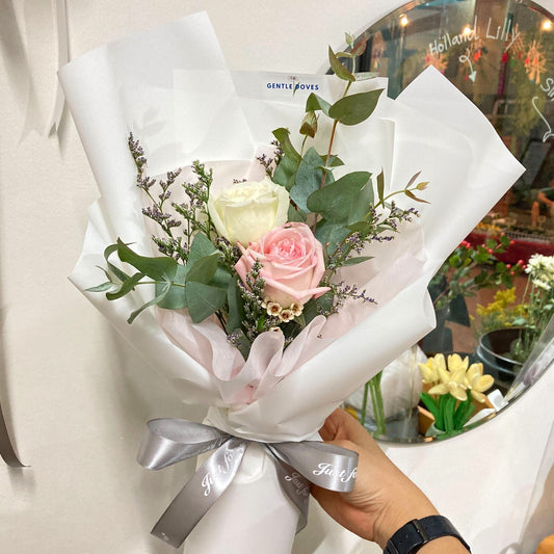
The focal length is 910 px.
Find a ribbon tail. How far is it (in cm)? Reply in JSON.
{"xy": [200, 493], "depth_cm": 68.2}
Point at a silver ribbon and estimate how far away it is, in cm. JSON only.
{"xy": [227, 465], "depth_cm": 69.7}
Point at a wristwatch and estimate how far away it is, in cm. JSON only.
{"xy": [421, 534], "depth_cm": 72.9}
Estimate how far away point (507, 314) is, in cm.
91.6
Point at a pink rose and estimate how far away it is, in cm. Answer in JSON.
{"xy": [286, 264], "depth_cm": 62.3}
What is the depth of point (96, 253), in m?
0.679
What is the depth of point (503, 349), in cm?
92.4
